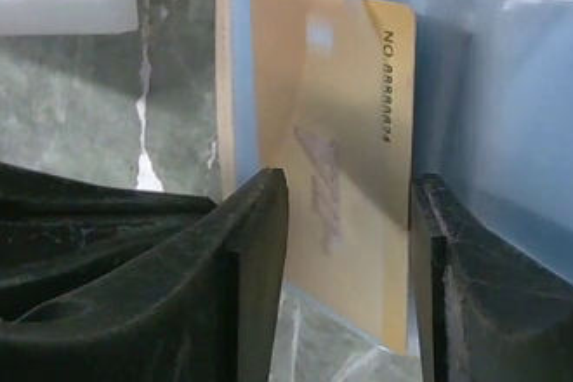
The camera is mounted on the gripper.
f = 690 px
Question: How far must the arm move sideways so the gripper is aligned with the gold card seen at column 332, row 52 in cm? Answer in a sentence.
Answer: The side-to-side move that centers the gripper on the gold card is 0.7 cm to the left.

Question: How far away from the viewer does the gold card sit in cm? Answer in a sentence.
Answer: Seen from the camera, the gold card lies at a depth of 15.8 cm.

